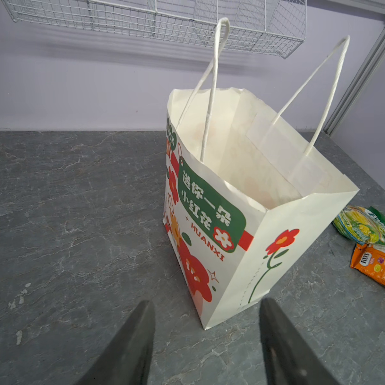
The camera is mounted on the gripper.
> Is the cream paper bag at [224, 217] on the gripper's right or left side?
Right
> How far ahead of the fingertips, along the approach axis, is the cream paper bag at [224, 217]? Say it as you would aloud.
Four inches
